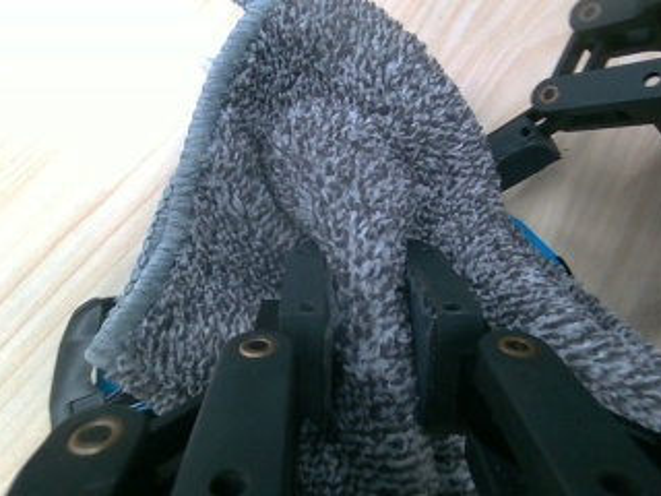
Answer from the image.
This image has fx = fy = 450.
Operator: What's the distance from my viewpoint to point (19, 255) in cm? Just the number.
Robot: 16.9
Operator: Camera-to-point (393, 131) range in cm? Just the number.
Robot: 9.2
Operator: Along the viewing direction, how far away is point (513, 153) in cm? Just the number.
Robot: 13.3
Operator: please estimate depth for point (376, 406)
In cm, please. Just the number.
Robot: 7.4
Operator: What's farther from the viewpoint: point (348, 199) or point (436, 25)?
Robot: point (436, 25)
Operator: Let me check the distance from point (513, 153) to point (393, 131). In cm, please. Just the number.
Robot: 5.8
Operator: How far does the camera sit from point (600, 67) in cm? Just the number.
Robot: 12.7
